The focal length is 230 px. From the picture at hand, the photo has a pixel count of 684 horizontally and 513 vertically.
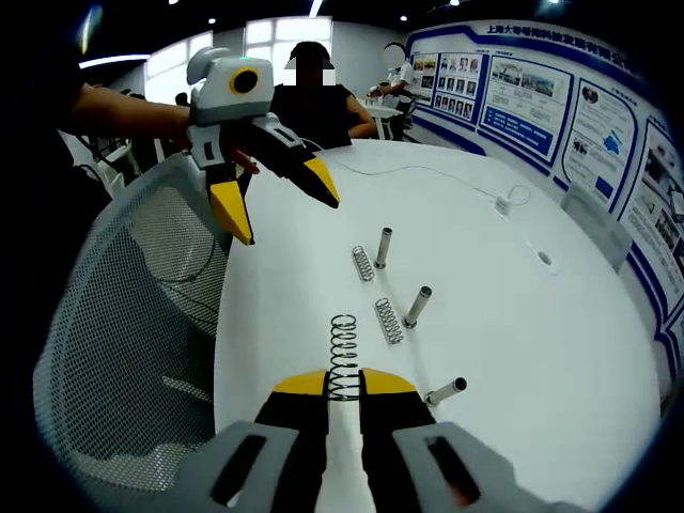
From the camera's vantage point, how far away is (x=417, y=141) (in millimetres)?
3564

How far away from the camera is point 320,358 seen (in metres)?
0.204

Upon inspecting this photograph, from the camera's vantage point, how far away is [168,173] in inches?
8.64

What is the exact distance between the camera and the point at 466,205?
44.9 centimetres

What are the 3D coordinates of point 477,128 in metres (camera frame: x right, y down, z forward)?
(1.661, -1.723, 2.104)

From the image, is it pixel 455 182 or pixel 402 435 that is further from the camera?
pixel 455 182

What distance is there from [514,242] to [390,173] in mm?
338

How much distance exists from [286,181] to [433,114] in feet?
11.959

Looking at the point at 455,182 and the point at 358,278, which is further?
the point at 455,182

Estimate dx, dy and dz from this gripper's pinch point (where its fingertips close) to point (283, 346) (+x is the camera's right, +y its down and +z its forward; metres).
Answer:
(-0.066, 0.020, 0.084)

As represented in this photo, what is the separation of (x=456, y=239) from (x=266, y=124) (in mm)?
333

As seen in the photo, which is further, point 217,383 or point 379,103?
point 379,103

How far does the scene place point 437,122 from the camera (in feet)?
9.311

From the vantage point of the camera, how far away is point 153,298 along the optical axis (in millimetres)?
190

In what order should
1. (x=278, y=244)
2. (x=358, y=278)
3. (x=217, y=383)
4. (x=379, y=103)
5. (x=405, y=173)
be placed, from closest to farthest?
(x=217, y=383) < (x=358, y=278) < (x=278, y=244) < (x=405, y=173) < (x=379, y=103)

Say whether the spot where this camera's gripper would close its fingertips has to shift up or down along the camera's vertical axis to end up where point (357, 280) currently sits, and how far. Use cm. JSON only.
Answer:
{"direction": "up", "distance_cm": 4.3}

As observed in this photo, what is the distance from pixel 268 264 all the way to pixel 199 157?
0.575 ft

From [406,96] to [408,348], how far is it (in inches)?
110.97

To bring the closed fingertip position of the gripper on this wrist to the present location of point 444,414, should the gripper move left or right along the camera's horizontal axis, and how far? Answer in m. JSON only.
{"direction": "right", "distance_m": 0.090}

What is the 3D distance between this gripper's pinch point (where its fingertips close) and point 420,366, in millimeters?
113

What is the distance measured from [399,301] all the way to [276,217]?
24.3cm

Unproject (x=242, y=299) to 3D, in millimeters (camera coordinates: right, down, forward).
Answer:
(-122, 41, 244)

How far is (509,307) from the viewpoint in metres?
0.257

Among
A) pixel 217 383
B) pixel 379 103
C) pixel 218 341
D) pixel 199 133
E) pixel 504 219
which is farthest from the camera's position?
pixel 379 103

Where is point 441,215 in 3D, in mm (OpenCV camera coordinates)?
(188, -97, 406)

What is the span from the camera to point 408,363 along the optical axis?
8.06 inches

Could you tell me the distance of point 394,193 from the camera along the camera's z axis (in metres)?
0.449
